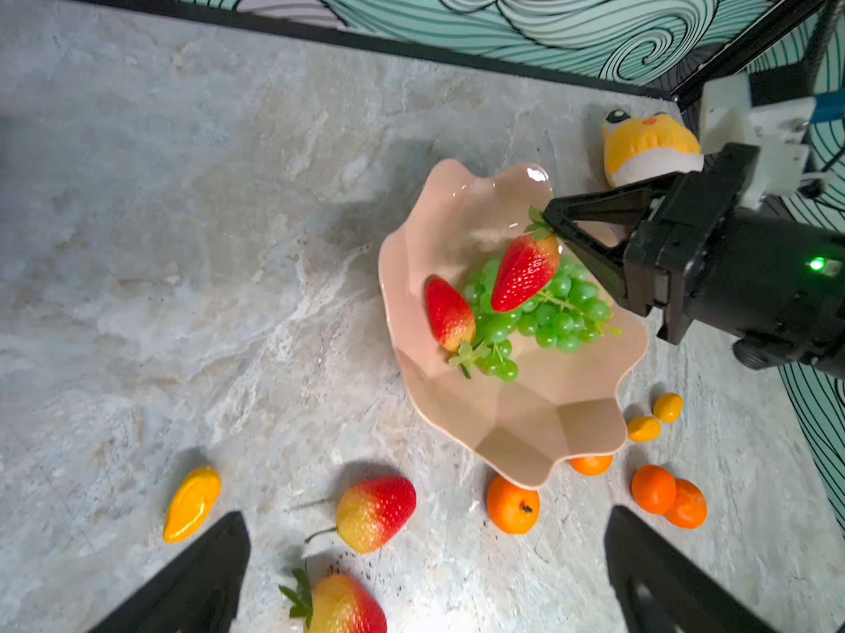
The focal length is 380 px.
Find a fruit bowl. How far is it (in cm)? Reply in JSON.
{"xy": [542, 419], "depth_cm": 31.9}
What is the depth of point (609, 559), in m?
0.093
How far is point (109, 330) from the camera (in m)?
0.240
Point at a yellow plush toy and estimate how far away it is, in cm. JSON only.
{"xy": [650, 146], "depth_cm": 42.4}
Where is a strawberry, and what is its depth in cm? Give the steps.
Position in the image: (453, 326)
Endpoints: (430, 279), (463, 341)
Apparent size = √((463 - 430)² + (341 - 279)²) = 70 px
Real size ≈ 5.5 cm
Distance = focal length · real size / apparent size = 380 · 5.5 / 70 = 29.9 cm
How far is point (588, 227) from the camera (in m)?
0.255
